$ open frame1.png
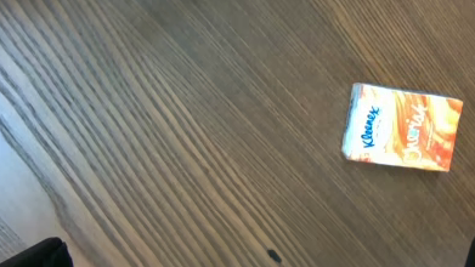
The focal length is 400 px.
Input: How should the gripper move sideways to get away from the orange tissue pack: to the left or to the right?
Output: left
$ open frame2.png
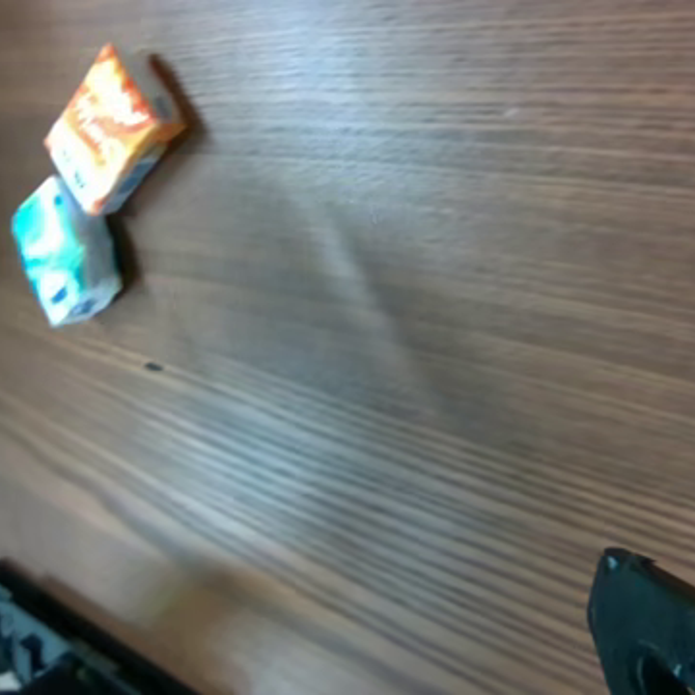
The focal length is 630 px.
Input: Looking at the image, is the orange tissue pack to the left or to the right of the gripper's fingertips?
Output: left
